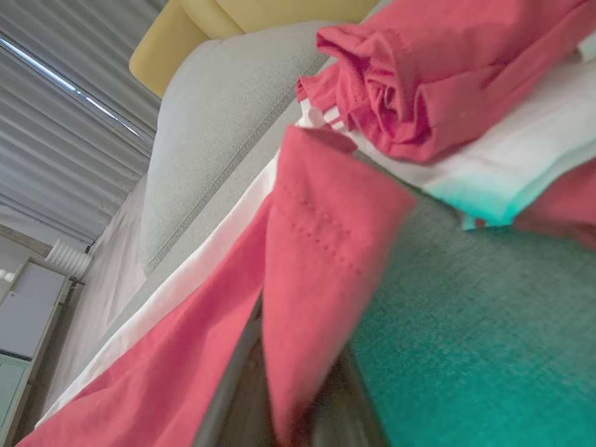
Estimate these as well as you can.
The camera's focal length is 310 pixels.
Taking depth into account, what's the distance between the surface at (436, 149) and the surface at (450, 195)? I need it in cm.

1.6 cm

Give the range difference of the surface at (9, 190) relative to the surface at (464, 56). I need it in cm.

290.7 cm

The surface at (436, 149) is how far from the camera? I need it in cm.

9.6 cm

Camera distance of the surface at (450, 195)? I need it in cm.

10.1 cm

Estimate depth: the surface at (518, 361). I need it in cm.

7.7 cm

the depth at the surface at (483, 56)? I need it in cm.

9.5 cm

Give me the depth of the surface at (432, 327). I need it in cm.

9.6 cm

